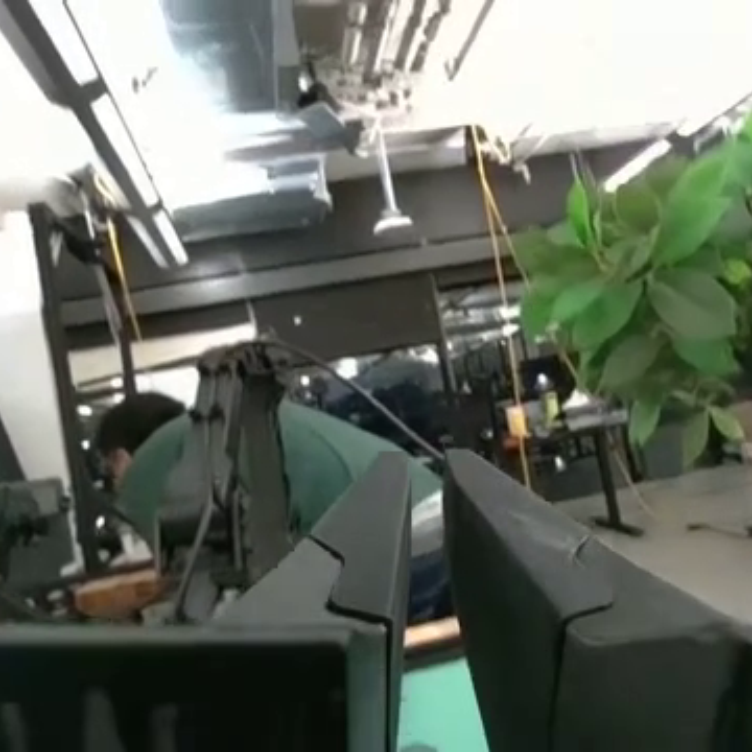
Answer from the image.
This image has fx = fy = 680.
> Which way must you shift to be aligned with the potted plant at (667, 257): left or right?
Confirmed: right.
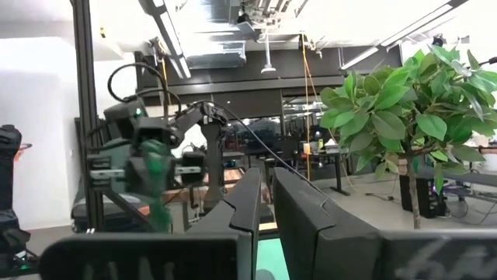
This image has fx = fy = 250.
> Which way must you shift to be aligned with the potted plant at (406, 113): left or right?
Confirmed: right.
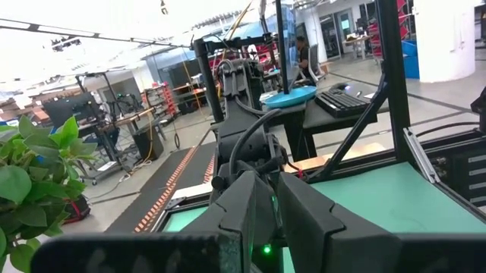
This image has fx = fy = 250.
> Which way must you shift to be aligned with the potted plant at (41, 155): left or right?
Confirmed: left.
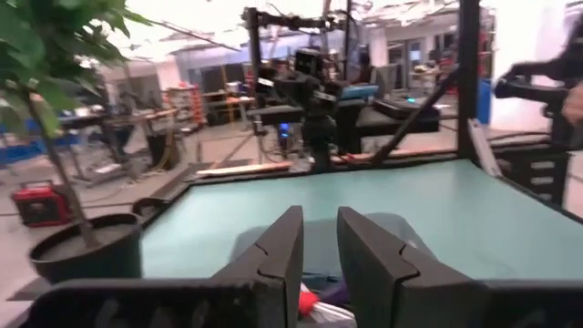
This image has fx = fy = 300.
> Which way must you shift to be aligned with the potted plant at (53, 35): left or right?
Confirmed: left.
